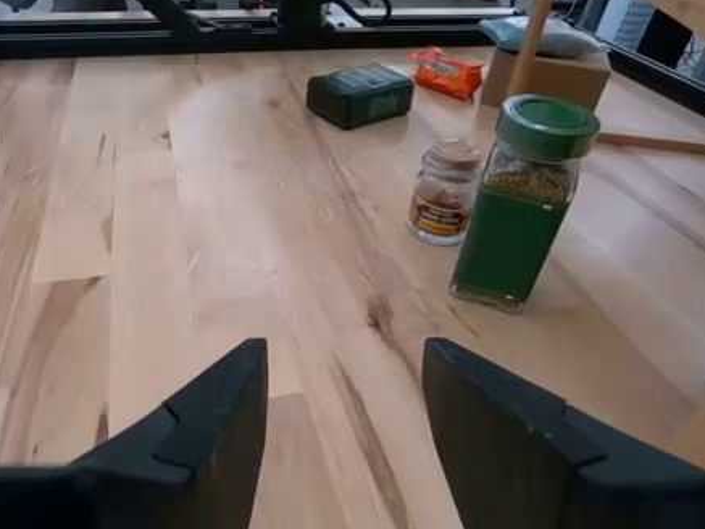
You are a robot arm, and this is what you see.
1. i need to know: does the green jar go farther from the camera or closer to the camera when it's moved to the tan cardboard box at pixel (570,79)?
farther
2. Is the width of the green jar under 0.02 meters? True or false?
false
